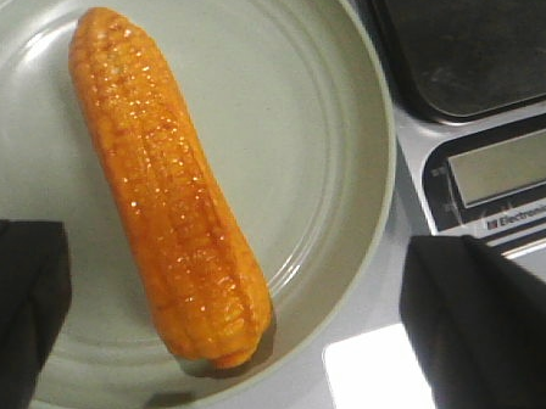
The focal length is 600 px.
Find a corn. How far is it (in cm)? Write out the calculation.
Position in the image: (201, 274)
Opposite edges: (111, 9), (231, 366)
Size in the image = √((231 - 111)² + (366 - 9)²) = 377 px
Physical size ≈ 13.5 cm
Distance = focal length × physical size / size in the image = 600 × 13.5 / 377 = 21.5 cm
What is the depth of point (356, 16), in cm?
24.3
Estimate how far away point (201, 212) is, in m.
0.20
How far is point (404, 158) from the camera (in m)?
0.24
